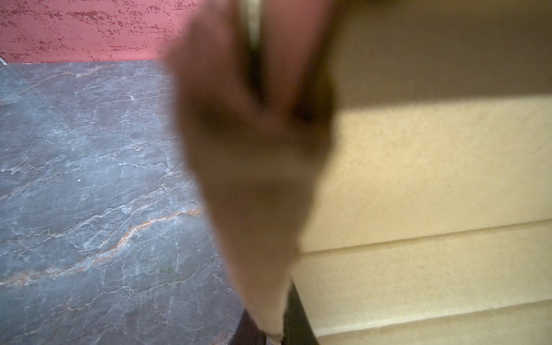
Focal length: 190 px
Q: How far away from the viewer does the paper box at <433, 179> sit?
A) 85 millimetres B) 42 millimetres
A: A
Q: how far away is the surface at <188, 298> from the camera in this shot
A) 78 millimetres B) 145 millimetres C) 270 millimetres
A: B
Q: Need to know the nearer one: the surface at <158, 51> or the surface at <303, 329>.
A) the surface at <158, 51> B) the surface at <303, 329>
A: B
Q: Let me know whether the surface at <187, 318> is farther from the camera than 300 millimetres.
A) No B) Yes
A: A
Q: Which one's nearer, the surface at <204, 250> or the surface at <467, 176>?
A) the surface at <467, 176> B) the surface at <204, 250>
A: A
Q: Find the depth of the surface at <53, 47>.
A) 332 millimetres B) 689 millimetres C) 1429 millimetres D) 2964 millimetres
A: A
